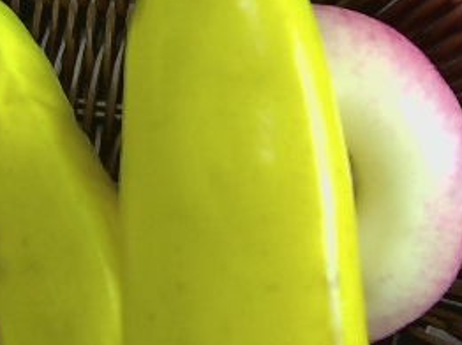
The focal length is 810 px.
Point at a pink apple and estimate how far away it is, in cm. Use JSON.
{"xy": [409, 141], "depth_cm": 16.9}
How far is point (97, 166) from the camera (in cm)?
19.5
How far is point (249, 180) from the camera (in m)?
0.129
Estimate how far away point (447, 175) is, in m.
0.173
